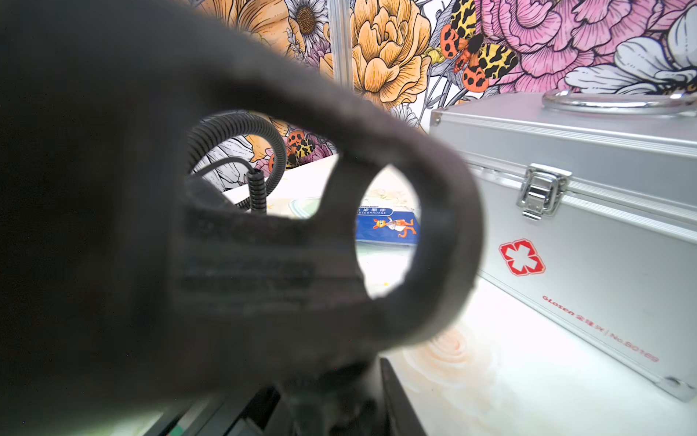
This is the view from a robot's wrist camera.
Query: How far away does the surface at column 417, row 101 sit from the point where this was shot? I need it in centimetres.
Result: approximately 57.2cm
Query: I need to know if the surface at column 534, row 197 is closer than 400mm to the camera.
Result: yes
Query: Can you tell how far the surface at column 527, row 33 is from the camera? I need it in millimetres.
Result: approximately 389mm
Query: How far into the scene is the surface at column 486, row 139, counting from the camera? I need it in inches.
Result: approximately 9.3in
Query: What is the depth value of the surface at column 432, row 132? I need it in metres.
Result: approximately 0.283m
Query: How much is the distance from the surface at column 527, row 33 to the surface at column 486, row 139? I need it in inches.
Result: approximately 11.0in
